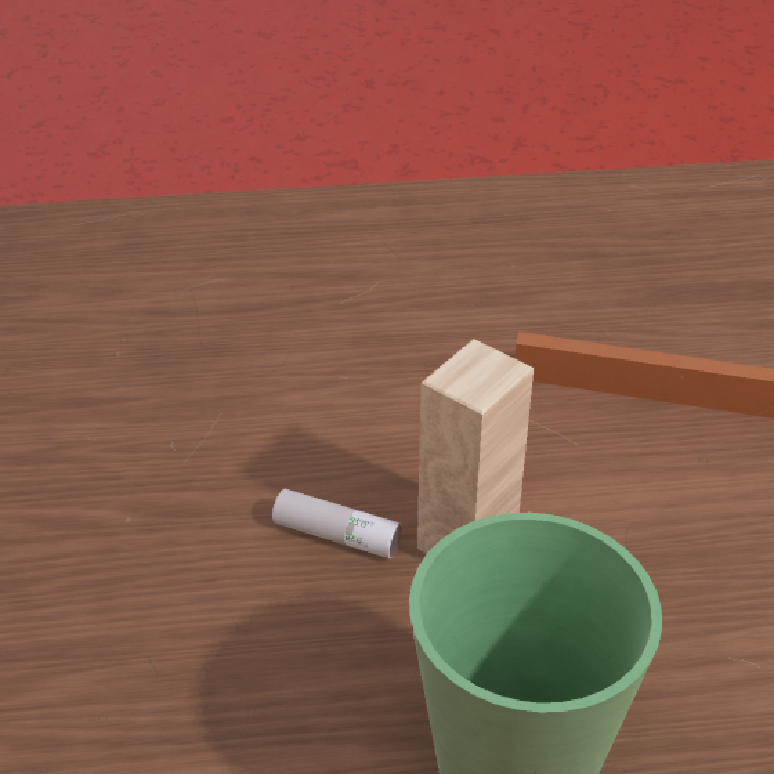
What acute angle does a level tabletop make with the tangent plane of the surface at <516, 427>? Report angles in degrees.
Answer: About 90 deg
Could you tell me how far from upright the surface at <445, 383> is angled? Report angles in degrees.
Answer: About 89 deg
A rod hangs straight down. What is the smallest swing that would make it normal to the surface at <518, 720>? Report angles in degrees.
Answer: About 83 deg
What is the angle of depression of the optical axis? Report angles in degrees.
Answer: About 41 deg
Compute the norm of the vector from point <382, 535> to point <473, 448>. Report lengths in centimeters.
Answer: About 6.6 centimetres
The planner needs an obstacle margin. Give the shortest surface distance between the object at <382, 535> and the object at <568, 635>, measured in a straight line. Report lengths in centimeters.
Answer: About 7.1 centimetres
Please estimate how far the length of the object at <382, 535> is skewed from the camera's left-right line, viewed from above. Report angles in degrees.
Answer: About 22 deg
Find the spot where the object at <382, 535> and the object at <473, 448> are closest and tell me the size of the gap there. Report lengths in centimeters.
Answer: About 0.7 centimetres
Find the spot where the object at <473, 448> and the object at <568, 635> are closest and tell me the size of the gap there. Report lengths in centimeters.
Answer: About 4.4 centimetres
